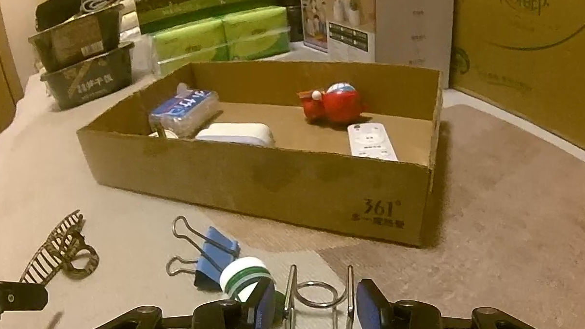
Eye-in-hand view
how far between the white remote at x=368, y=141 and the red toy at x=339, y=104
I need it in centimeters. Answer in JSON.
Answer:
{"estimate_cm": 6.3}
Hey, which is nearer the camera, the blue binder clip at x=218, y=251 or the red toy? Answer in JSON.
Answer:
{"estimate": "blue binder clip"}
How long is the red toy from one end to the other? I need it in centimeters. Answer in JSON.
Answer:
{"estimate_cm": 6.6}
